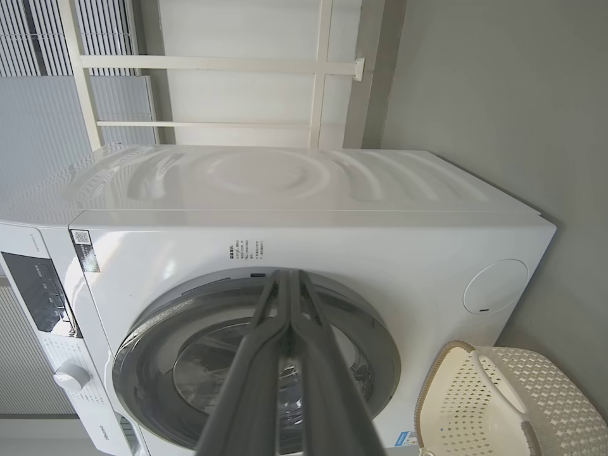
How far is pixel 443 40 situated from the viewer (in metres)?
0.727

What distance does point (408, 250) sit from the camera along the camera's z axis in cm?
43.3

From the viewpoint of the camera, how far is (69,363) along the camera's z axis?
0.474 meters

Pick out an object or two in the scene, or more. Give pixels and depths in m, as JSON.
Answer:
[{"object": "washer", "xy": [381, 247], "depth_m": 0.424}]

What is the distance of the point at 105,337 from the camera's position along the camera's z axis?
1.443 feet

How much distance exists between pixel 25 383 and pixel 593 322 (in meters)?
2.561

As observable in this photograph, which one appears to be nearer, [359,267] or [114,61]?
[359,267]

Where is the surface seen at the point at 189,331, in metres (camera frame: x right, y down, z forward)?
(-0.168, 0.152, 0.442)

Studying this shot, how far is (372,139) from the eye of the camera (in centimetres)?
104.8

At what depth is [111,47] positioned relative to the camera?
0.963 metres

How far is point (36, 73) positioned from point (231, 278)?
1193 mm

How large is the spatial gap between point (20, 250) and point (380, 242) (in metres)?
0.466

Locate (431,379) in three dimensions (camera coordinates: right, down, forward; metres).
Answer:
(0.239, 0.284, 0.594)

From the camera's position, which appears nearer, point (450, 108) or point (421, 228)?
point (421, 228)

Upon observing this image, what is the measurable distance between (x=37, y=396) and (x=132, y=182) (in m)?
2.221

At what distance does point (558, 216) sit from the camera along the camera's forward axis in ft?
1.534

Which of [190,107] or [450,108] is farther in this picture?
[190,107]

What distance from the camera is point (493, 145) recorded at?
0.593m
